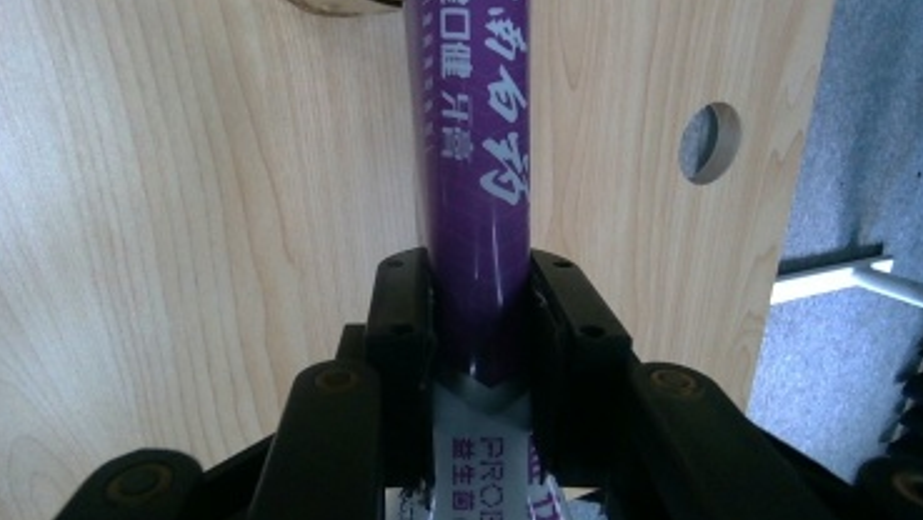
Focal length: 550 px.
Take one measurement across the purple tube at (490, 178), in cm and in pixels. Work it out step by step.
True size ≈ 1.7 cm
Opposite edges: (421, 180), (529, 178)
Apparent size = √((529 − 421)² + (180 − 178)²) = 108 px
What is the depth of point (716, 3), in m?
0.299
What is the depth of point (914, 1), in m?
1.182
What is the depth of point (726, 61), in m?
0.315
